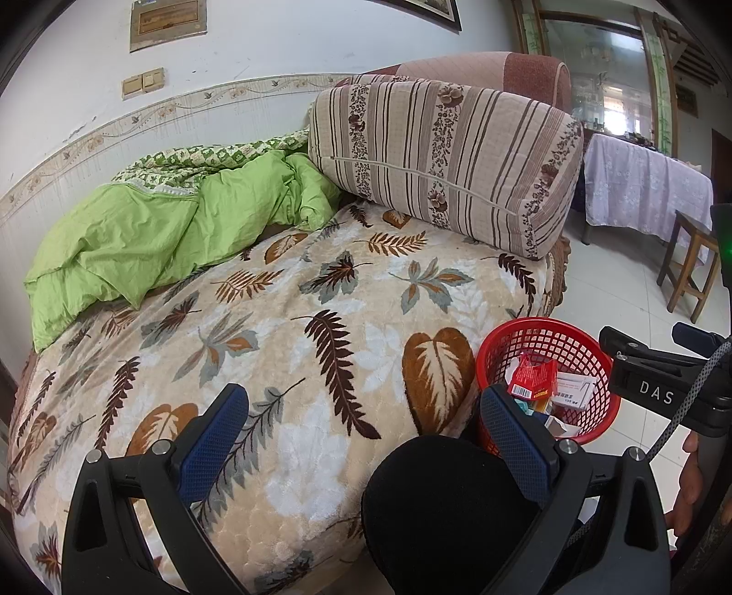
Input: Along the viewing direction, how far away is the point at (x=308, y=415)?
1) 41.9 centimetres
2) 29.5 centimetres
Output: 2)
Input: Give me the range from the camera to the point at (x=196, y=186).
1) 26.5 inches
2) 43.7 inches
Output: 1)
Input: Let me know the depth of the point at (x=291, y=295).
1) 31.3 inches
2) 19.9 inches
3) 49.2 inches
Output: 2)
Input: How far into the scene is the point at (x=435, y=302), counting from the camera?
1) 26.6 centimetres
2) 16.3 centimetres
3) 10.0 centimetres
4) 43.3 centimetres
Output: 4)
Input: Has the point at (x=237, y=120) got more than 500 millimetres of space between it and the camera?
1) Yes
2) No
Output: 1)
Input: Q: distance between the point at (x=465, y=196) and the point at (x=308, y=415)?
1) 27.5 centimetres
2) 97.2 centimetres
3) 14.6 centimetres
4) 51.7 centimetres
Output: 4)
